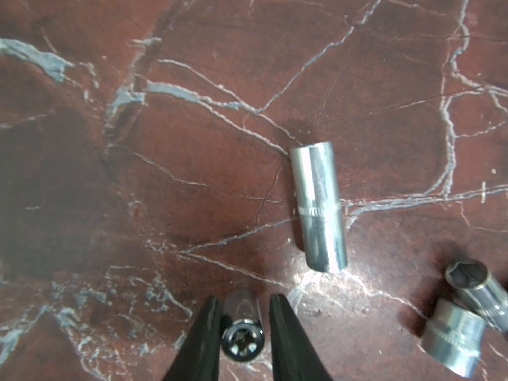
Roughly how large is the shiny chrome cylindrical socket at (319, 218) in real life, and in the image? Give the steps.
Physical span ≈ 4.7 cm
Edge pixels: (310, 144), (327, 272)
Span in the image = √((327 - 310)² + (272 - 144)²) = 129 px
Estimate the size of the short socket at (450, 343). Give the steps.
Physical span ≈ 2.4 cm
Edge pixels: (441, 363), (467, 310)
Span in the image = √((467 - 441)² + (363 - 310)²) = 59 px
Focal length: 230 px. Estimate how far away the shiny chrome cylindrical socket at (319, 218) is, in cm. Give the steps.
Depth = focal length × physical span / span in the image = 230 × 4.7 / 129 = 8.4 cm
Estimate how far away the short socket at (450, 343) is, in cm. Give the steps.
Depth = focal length × physical span / span in the image = 230 × 2.4 / 59 = 9.4 cm
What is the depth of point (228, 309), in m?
0.094
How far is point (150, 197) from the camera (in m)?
0.101
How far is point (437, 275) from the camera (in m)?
0.110
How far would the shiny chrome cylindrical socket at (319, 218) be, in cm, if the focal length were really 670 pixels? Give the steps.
Depth = focal length × physical span / span in the image = 670 × 4.7 / 129 = 24.4 cm
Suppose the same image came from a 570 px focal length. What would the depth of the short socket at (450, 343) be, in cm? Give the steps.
Depth = focal length × physical span / span in the image = 570 × 2.4 / 59 = 23.2 cm
